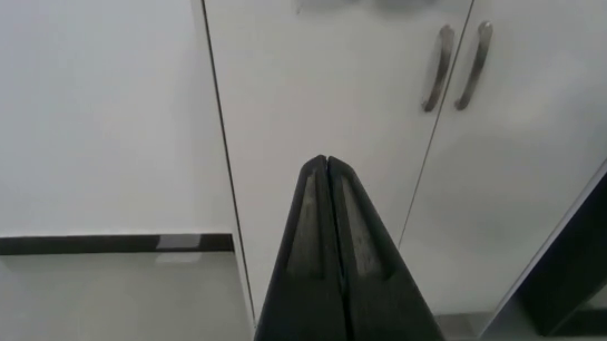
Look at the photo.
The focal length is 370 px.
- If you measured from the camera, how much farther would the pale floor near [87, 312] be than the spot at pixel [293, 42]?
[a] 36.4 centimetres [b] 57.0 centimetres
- [a]
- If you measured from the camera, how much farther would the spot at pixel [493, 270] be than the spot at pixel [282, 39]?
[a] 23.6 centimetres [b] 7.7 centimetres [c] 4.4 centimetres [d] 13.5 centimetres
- [a]
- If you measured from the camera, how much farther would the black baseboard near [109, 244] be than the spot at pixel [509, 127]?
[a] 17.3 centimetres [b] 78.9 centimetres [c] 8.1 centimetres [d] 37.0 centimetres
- [d]
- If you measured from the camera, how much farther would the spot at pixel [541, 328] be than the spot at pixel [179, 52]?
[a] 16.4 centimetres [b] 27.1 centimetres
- [a]
